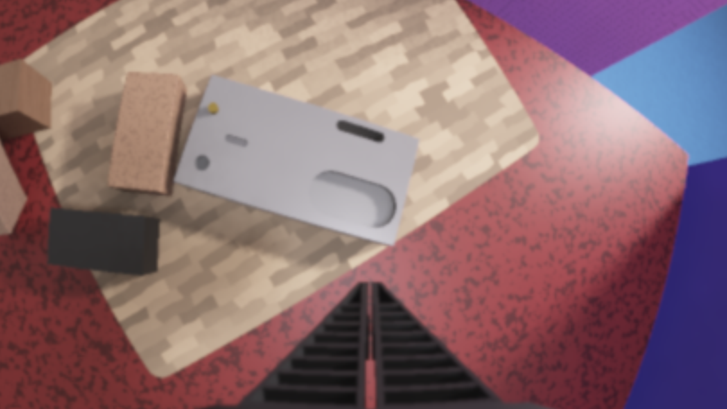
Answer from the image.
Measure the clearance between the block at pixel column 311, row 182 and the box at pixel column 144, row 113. 0.3 in
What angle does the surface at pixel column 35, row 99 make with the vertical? 0°
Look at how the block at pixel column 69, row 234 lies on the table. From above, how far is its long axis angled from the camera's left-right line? 2°
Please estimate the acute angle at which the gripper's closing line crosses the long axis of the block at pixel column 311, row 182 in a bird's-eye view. 16°
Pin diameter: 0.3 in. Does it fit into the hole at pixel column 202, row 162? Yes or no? yes
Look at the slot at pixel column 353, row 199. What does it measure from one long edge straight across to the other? 1.4 in
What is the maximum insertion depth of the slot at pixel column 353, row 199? 0.4 in
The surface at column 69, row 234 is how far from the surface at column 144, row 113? 4.4 in
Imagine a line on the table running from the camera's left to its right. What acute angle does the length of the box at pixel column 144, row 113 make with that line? 87°
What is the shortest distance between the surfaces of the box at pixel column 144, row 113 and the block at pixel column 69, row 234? 0.8 in
